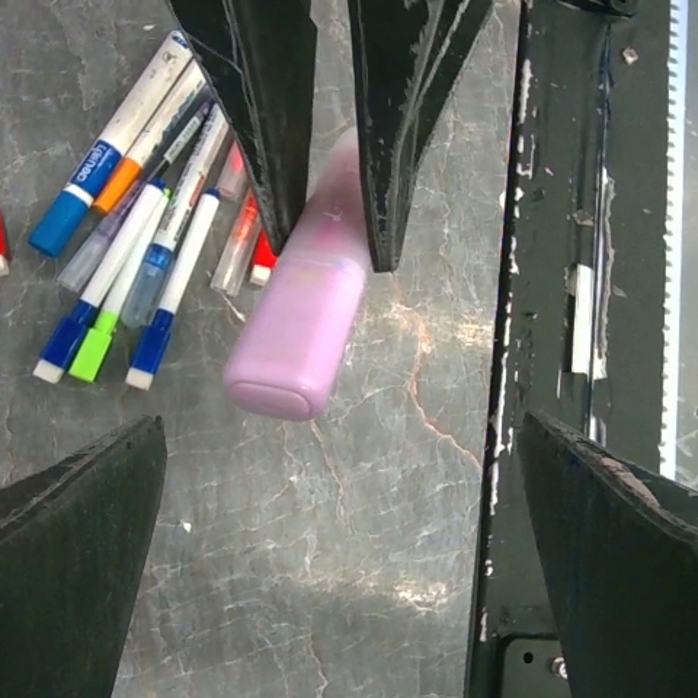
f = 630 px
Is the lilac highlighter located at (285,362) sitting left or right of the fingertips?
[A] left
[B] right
[A]

